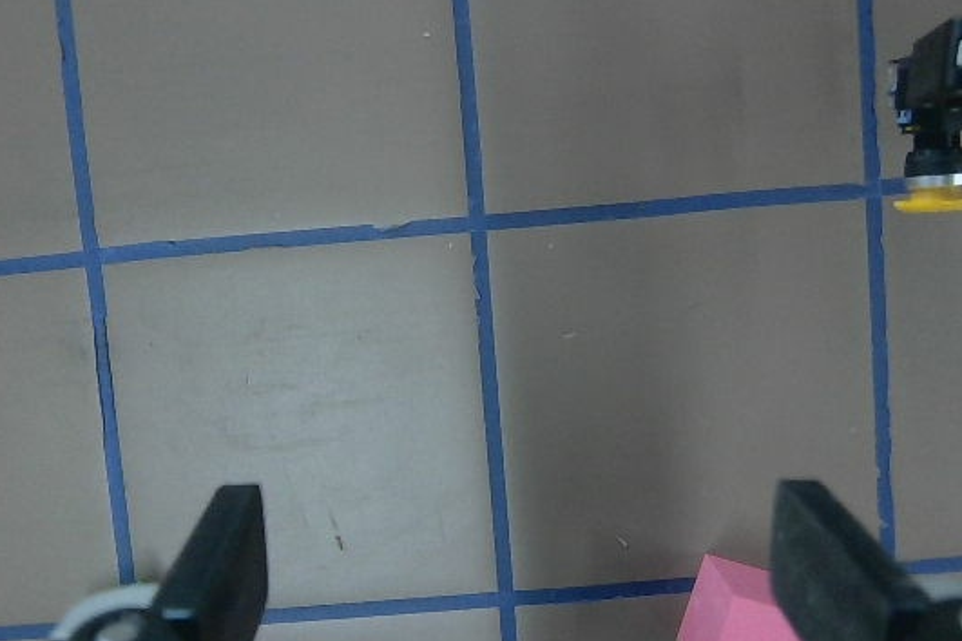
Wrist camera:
how much sideways and how much vertical for the gripper to target the button
A rough figure will do.
Translate 192 millimeters to the right and 48 millimeters up.
What advance is still needed to bring the fingertips level with the button? A rough figure will do.
Looks like 222 millimeters.
